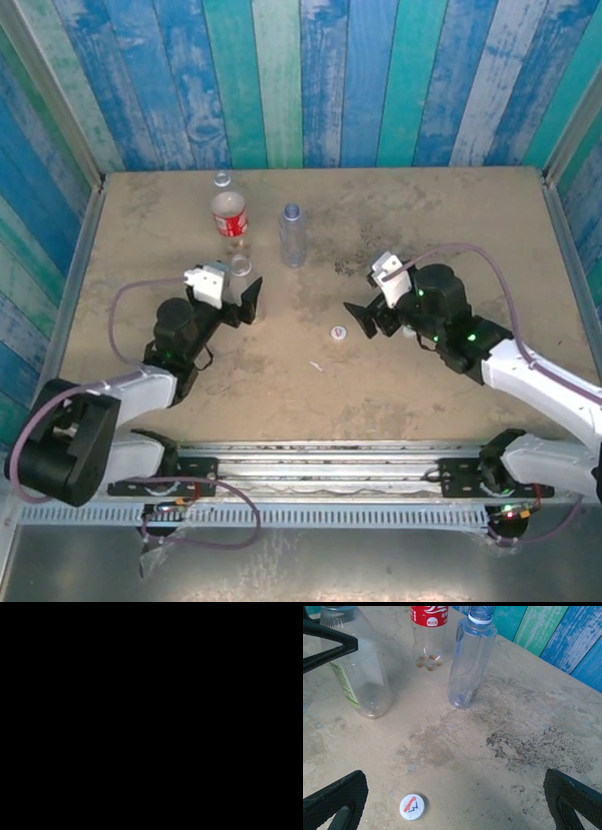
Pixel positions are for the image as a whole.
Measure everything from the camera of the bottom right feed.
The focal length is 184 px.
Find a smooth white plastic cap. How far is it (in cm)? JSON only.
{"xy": [413, 807], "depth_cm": 23.6}
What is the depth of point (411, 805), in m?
0.24
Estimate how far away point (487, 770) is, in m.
0.29
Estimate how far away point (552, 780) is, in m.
0.09
